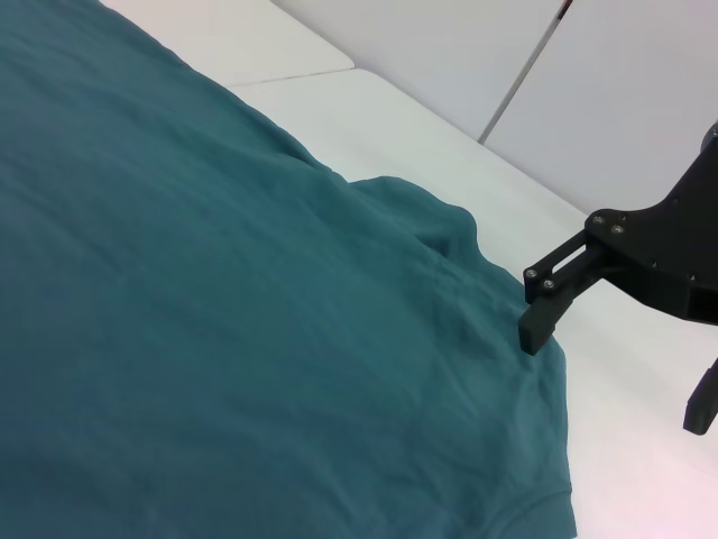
What depth does the camera see the cloth near (226, 338) at?
A. 20 centimetres B. 65 centimetres C. 11 centimetres D. 36 centimetres
-> D
Is point (139, 471) nearer than 20 centimetres to the camera or not?
A. No B. Yes
-> A
Quick one: depth of point (75, 140)?
A. 44 centimetres B. 74 centimetres
-> A
How far away does point (236, 163) sit from the point where this was shot?
A. 81 centimetres B. 51 centimetres
-> B
Find the distance between point (597, 440) and the camera.
A. 208 centimetres B. 450 centimetres C. 44 centimetres D. 96 centimetres
-> C
Along the viewing direction, how far away is point (360, 309)?
A. 88 centimetres B. 362 centimetres C. 43 centimetres D. 179 centimetres
-> C
